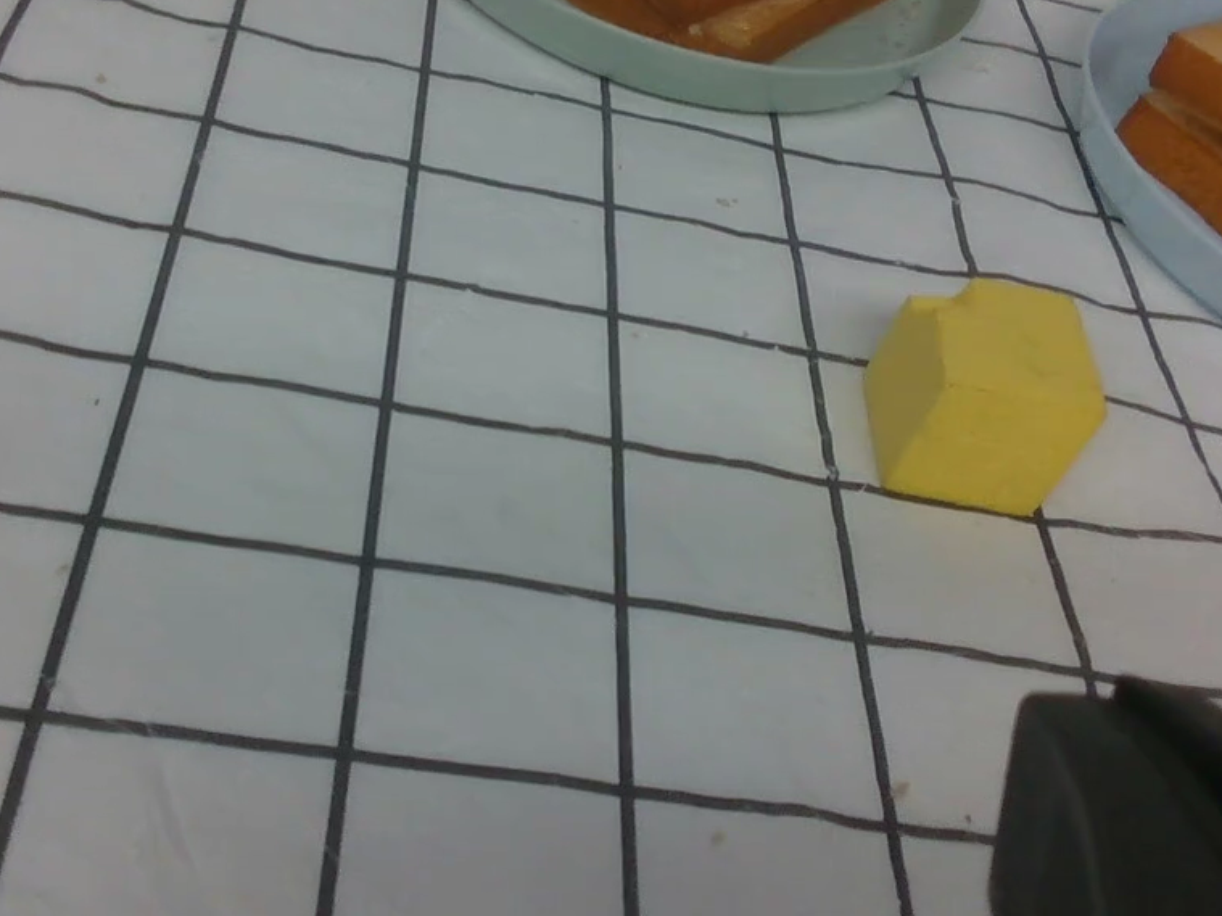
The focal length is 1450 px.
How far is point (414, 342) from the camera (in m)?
0.292
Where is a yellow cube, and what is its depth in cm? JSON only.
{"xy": [981, 395], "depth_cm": 28.4}
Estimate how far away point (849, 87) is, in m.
0.390
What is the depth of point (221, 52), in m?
0.342
